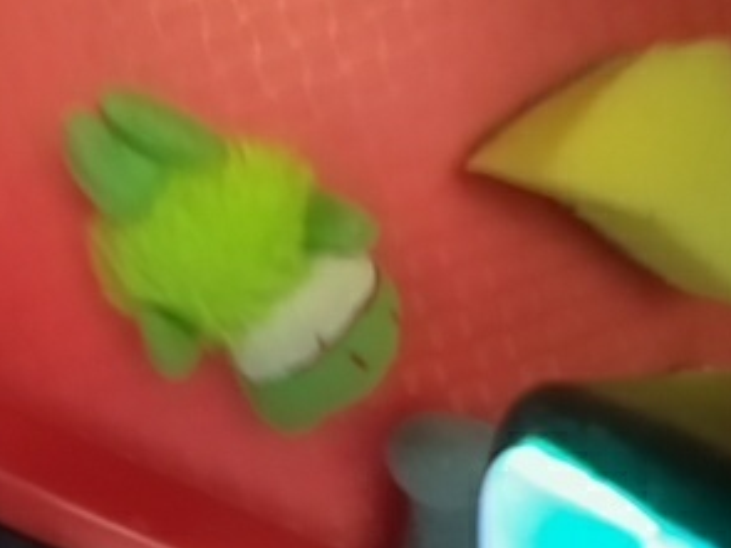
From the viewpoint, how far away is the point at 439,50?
17.9 centimetres

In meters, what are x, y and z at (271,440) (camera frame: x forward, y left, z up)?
(0.179, 0.020, -0.036)

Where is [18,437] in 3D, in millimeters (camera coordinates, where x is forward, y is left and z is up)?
(159, 70, -34)

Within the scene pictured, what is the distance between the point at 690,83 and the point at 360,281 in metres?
0.075

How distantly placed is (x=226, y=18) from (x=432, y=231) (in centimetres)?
6.3

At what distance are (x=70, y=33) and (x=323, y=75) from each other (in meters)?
0.054

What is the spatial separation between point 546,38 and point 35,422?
0.449ft

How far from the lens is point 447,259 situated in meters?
0.184

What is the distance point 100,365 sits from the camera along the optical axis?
0.169m

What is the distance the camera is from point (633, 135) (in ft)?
0.557

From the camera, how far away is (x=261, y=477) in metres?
0.180

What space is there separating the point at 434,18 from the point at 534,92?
0.027 meters

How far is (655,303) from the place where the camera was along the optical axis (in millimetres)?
196

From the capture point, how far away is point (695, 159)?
6.83 inches

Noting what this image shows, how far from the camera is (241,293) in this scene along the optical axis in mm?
159

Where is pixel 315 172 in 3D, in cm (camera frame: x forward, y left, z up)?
(17.4, 1.0, 2.1)

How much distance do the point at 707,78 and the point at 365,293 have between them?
0.080 meters

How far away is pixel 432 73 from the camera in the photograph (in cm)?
17.9
